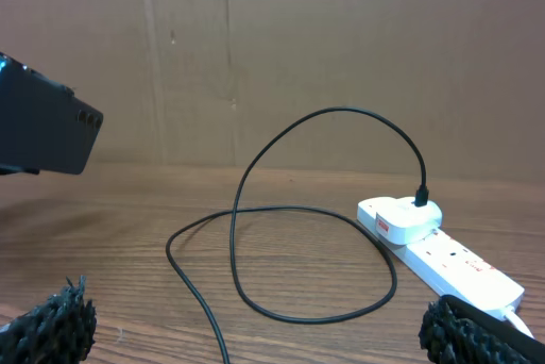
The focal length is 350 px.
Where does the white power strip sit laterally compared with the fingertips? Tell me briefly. 7.1 inches to the right, roughly.
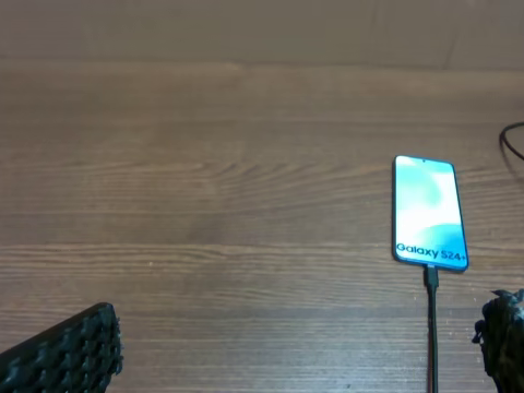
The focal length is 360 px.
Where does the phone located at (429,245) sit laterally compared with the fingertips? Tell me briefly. 5.7 inches to the right, roughly.
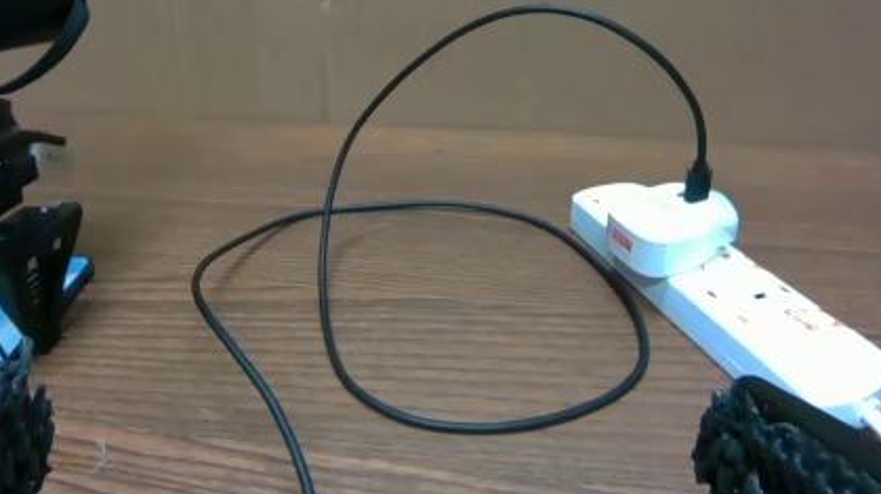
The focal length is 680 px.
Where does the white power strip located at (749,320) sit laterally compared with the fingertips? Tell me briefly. 7.0 inches to the right, roughly.
